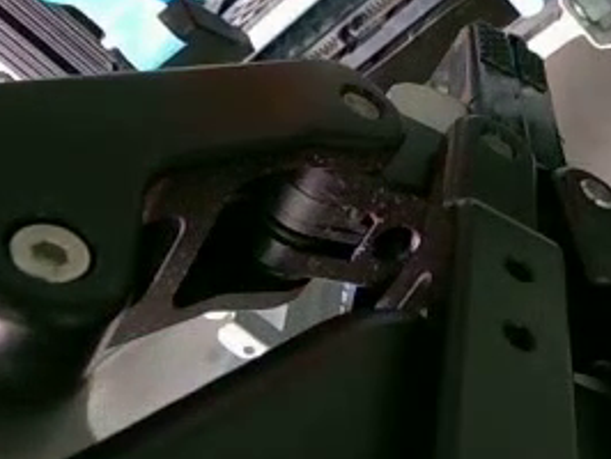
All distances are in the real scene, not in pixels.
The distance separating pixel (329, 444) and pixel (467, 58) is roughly 9 cm.
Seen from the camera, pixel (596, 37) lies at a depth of 18 cm.
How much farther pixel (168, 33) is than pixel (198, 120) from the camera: 3 cm.
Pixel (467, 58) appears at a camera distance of 15 cm.
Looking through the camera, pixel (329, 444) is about 7 cm away.
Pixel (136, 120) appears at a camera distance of 9 cm.
